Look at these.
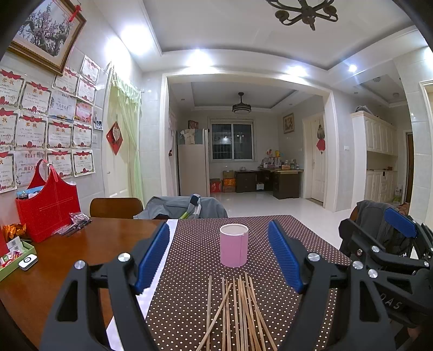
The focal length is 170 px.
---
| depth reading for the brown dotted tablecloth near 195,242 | 22.7 in |
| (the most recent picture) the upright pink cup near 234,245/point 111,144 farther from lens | point 111,144 |
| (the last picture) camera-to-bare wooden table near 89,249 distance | 17.5 in |
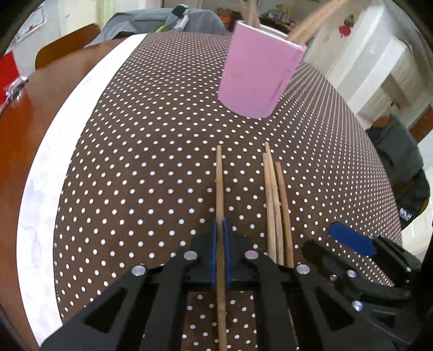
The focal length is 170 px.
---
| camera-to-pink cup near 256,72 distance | 5.1 in |
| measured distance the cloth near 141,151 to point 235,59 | 5.0 in |
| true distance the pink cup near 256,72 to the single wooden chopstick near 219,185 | 4.4 in |
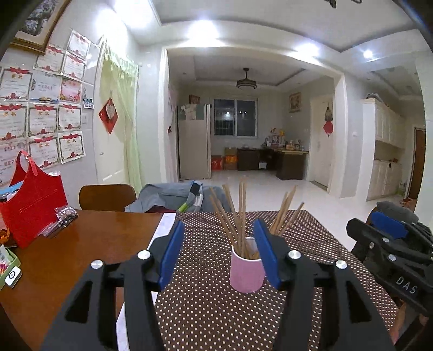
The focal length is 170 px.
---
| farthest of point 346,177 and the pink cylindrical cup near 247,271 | point 346,177 |
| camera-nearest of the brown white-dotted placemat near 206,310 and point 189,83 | the brown white-dotted placemat near 206,310 |
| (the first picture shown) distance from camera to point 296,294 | 11.2 in |
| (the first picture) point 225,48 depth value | 72.4 in |
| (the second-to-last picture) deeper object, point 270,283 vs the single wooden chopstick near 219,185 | the single wooden chopstick near 219,185 |
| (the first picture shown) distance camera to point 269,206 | 132.9 in |
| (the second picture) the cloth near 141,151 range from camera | 5.3 in |
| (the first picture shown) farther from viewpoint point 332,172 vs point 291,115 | point 291,115 |
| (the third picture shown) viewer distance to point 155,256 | 3.1 in |
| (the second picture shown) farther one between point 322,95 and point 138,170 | point 322,95 |
